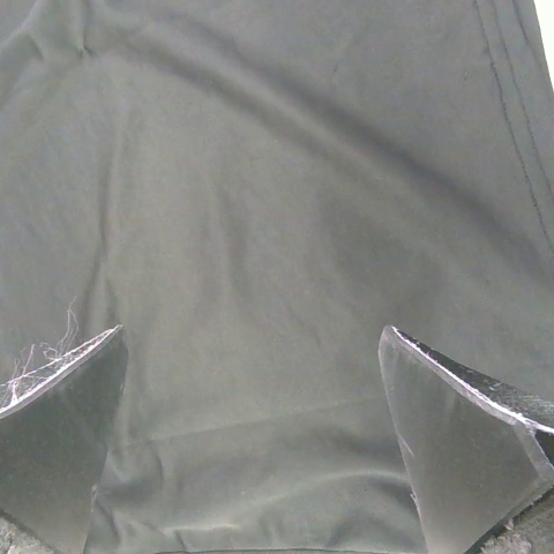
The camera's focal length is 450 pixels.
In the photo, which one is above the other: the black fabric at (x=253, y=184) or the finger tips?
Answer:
The black fabric at (x=253, y=184)
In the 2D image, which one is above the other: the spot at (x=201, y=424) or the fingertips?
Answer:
The fingertips
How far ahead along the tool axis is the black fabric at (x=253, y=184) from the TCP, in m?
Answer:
Around 0.132 m
